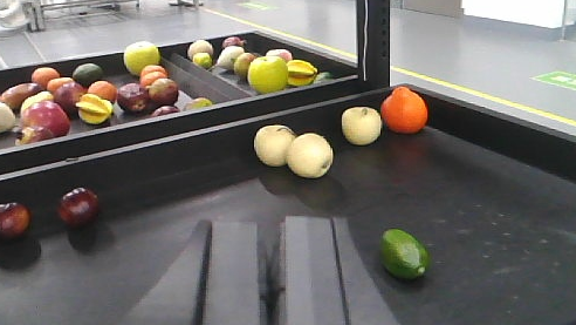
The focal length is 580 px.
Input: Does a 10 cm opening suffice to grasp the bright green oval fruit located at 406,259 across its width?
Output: Yes
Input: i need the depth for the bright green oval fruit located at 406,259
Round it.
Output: 72 cm
